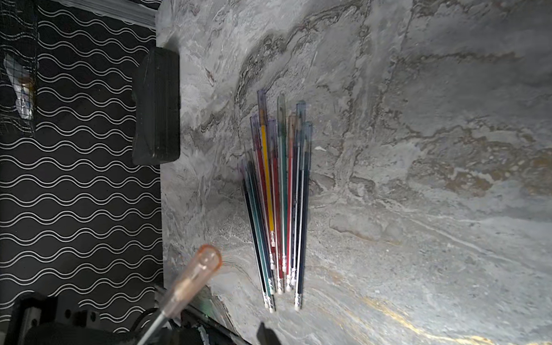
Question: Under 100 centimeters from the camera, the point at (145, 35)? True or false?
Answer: True

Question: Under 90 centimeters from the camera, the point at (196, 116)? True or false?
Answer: True

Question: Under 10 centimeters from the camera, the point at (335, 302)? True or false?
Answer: False

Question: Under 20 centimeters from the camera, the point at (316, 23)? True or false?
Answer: False

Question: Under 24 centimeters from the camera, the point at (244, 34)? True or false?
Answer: False

